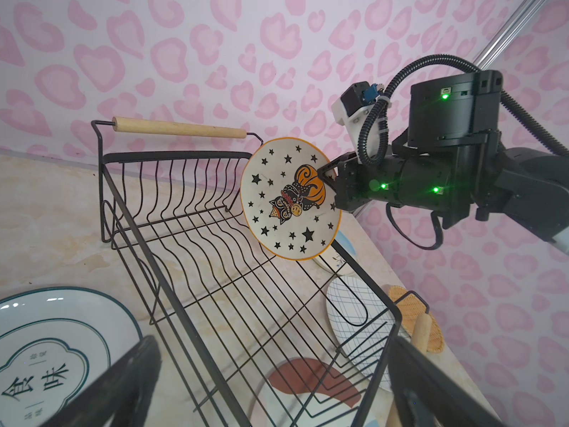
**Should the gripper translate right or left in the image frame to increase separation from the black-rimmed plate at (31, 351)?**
right

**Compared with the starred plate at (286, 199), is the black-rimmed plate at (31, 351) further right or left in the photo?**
left

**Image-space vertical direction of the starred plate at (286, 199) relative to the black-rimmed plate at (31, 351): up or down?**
up

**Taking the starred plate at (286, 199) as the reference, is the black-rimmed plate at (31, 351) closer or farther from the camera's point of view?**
closer

